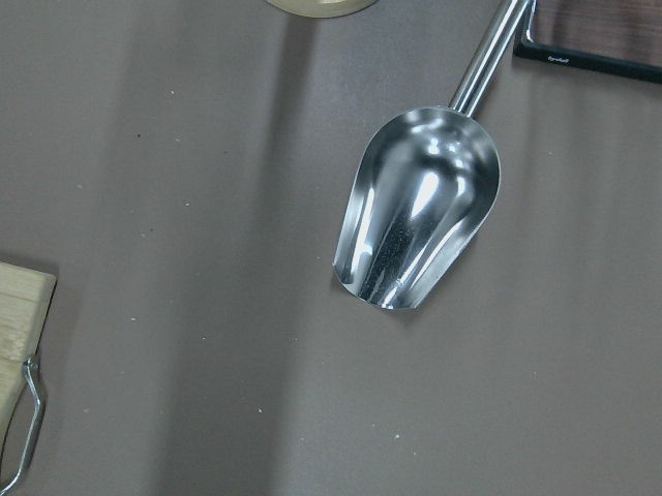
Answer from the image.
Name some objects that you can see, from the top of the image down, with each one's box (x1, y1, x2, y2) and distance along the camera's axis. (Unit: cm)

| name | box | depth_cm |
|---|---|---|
| metal scoop | [333, 0, 529, 309] | 34.7 |
| black tray | [514, 0, 662, 83] | 37.7 |
| wooden block | [0, 262, 56, 443] | 34.8 |
| metal wire handle | [0, 355, 46, 496] | 34.9 |

